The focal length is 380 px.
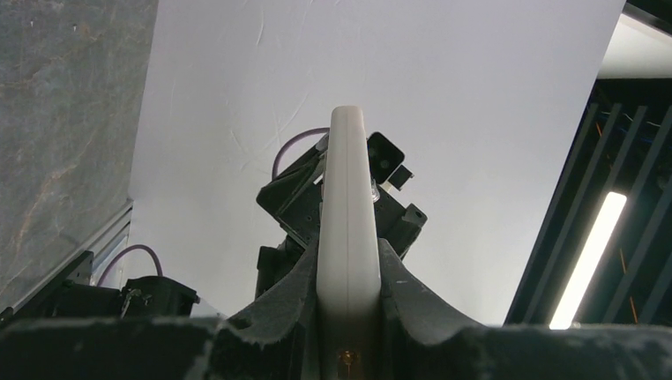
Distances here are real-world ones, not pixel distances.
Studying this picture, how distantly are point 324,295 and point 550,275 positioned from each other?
2896mm

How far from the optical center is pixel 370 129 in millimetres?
785

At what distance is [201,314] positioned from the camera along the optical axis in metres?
0.510

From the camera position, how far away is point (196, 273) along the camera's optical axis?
0.793 metres

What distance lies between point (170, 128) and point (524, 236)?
2.722 ft

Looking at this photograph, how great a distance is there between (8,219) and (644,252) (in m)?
2.603

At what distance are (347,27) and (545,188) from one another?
596 millimetres

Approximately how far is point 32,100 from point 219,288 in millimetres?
555

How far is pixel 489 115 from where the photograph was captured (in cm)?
82.1

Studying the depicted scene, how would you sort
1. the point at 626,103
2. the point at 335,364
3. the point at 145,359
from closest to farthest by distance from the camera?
the point at 145,359, the point at 335,364, the point at 626,103

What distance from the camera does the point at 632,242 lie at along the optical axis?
2070 millimetres

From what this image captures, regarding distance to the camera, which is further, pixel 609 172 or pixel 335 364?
pixel 609 172

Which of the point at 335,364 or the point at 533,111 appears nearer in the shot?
the point at 335,364

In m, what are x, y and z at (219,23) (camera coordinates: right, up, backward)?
(-0.205, 0.293, -0.683)

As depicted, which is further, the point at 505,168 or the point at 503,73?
the point at 505,168

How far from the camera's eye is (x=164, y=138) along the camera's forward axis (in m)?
0.714

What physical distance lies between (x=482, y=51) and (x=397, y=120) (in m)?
0.229

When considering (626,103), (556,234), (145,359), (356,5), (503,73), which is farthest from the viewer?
(556,234)

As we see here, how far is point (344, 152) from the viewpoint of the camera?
0.147 m

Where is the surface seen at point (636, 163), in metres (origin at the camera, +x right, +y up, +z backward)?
(1.849, 0.164, -2.239)

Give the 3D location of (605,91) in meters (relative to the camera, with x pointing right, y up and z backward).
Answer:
(1.689, 0.620, -2.298)

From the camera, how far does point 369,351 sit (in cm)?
9.3

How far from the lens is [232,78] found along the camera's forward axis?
2.333 feet
